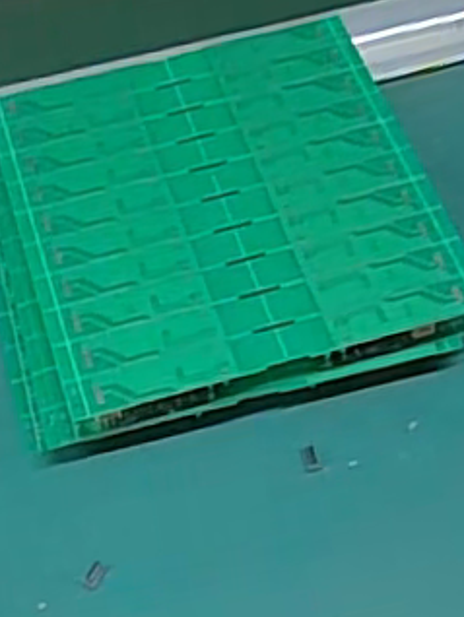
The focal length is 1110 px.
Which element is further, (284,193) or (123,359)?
(284,193)

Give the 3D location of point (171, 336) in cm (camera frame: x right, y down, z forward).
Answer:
(-1.9, 0.9, 34.6)

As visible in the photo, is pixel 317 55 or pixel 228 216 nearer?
pixel 228 216

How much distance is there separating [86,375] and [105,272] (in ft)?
0.13

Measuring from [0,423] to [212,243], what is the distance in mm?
91

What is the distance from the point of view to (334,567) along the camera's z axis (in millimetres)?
325

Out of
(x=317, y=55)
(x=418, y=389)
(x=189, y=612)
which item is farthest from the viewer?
(x=317, y=55)

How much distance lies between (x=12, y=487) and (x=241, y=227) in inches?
4.48

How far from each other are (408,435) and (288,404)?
0.04m

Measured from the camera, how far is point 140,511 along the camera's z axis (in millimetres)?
335

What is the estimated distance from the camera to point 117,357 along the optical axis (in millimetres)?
341

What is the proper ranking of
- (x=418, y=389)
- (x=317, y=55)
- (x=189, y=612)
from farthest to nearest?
(x=317, y=55)
(x=418, y=389)
(x=189, y=612)

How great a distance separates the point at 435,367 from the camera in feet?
1.20

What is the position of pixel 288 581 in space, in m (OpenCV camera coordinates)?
(0.017, 0.081, 0.323)

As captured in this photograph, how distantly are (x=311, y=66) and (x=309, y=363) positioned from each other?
12.3 centimetres

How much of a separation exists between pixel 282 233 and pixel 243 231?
1.3cm

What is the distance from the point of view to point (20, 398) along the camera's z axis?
36.1 cm

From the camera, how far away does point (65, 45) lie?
599 millimetres

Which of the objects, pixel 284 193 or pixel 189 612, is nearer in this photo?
pixel 189 612

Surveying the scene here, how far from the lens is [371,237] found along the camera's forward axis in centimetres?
36.8

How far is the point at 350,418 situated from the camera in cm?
35.3

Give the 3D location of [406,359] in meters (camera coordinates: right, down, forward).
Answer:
(0.056, 0.017, 0.358)

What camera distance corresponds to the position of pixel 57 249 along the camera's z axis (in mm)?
365
